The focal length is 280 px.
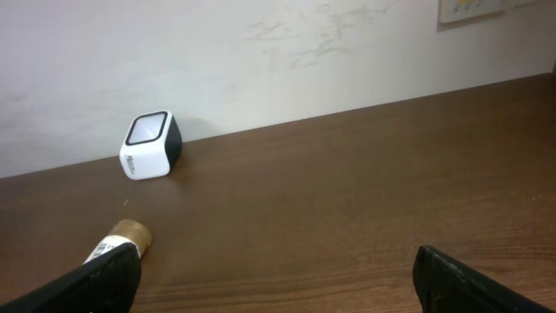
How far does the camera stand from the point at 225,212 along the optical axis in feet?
1.306

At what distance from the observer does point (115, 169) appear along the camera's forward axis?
0.599m

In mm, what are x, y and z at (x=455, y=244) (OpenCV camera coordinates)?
(181, 90, 280)

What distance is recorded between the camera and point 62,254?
388 millimetres

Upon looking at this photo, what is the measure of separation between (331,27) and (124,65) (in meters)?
0.417

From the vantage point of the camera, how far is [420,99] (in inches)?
23.42

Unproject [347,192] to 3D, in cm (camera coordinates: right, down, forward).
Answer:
(9.7, 5.0, 38.4)

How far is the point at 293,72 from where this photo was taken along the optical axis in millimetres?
574

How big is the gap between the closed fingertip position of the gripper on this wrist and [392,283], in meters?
0.213

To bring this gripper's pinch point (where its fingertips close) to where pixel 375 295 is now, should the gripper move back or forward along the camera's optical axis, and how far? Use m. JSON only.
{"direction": "forward", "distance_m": 0.158}

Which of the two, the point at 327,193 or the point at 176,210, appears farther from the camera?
the point at 176,210

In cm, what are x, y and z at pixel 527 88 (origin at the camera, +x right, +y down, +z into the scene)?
(49.3, -13.1, 54.5)

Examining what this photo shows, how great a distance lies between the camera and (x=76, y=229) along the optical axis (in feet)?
1.429

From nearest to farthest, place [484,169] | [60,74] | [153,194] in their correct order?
[484,169] < [153,194] < [60,74]

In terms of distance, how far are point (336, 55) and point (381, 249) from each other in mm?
398

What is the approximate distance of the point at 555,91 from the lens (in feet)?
1.677

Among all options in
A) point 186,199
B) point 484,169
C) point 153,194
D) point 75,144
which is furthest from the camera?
point 75,144

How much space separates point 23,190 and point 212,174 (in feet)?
1.450

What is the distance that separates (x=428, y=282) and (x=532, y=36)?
69.3 cm

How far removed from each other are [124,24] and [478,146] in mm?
641

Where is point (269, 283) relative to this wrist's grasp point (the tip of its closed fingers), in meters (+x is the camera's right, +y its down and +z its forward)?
(-0.006, 0.095, 0.191)

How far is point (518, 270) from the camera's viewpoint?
0.246 metres

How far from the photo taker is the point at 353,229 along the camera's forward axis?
32.4 cm

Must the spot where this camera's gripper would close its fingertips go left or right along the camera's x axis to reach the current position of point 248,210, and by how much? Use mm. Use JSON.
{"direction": "left", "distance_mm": 37}

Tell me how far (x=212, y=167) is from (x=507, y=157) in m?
0.455

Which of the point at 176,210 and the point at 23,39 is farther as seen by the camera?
the point at 23,39

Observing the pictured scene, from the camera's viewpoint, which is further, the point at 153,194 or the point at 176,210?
the point at 153,194
